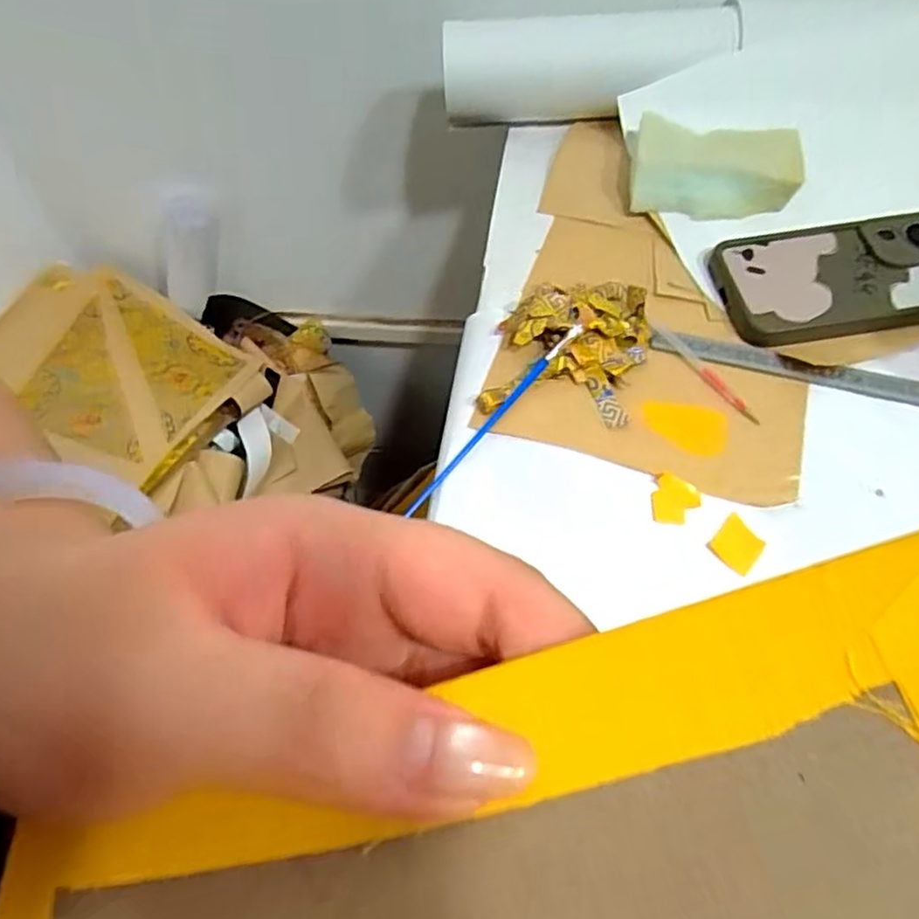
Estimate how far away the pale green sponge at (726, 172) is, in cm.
45.6
